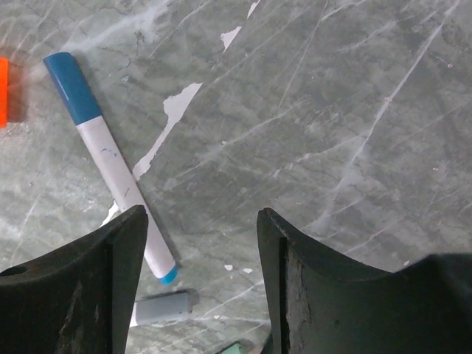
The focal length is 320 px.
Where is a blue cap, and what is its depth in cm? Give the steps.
Location: (61, 64)
Endpoints: (56, 54), (89, 120)
Span in the image = √((89 − 56)² + (120 − 54)²) = 74 px
True span ≈ 3.0 cm
Depth = focal length × true span ÷ span in the image = 320 × 3.0 ÷ 74 = 13.0 cm
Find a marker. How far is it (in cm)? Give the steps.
Location: (80, 103)
Endpoints: (56, 54), (170, 282)
Span in the image = √((170 − 56)² + (282 − 54)²) = 255 px
True span ≈ 12.1 cm
Depth = focal length × true span ÷ span in the image = 320 × 12.1 ÷ 255 = 15.2 cm
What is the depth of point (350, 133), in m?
0.15
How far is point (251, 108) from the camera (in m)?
0.15
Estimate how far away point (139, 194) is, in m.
0.16
